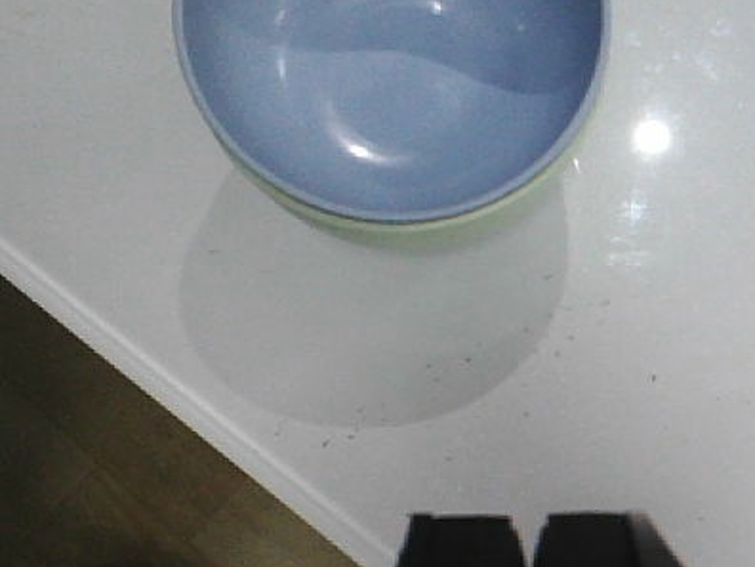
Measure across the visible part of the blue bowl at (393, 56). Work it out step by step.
Physical size ~ 13.2 cm
Opposite edges: (180, 61), (601, 61)
Apparent size = 601 - 180 = 421 px
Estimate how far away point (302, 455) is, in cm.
32.1
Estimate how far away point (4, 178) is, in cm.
35.8
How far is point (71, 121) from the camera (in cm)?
36.7
